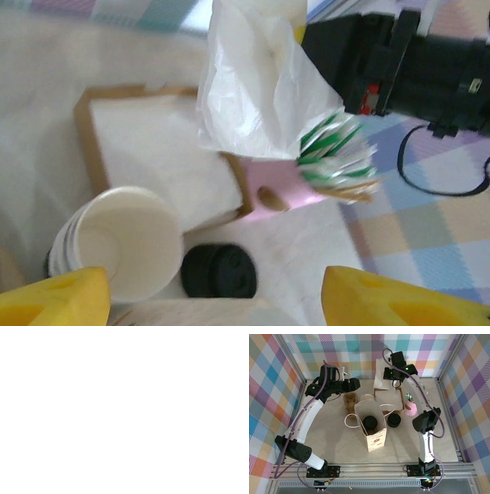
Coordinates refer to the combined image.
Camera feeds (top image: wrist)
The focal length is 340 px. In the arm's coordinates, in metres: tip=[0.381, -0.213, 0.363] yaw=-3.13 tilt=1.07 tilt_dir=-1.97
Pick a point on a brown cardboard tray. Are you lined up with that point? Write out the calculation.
Brown cardboard tray: at (88, 144)
Where the gripper would land if lowered straight down: (15, 320)
Gap right in the image ~ 0.032 m
Gap up in the image ~ 0.203 m
Image right, in the arm's axes = (cos(yaw), sin(yaw)) = (cos(-3.13), sin(-3.13)) = (-1.000, -0.012)
Image up, in the arm's axes = (-sin(yaw), cos(yaw)) = (0.012, -1.000)
Move = gap right * image right + gap up * image up = 0.032 * (-1.000, -0.012) + 0.203 * (0.012, -1.000) = (-0.030, -0.203) m
New position = tip + move = (0.381, -0.213) + (-0.030, -0.203) = (0.351, -0.416) m
Length of the move = sqrt((-0.030)**2 + (-0.203)**2) = 0.205 m
Lined up (within 0.02 m)? 0.205 >= 0.02, so no
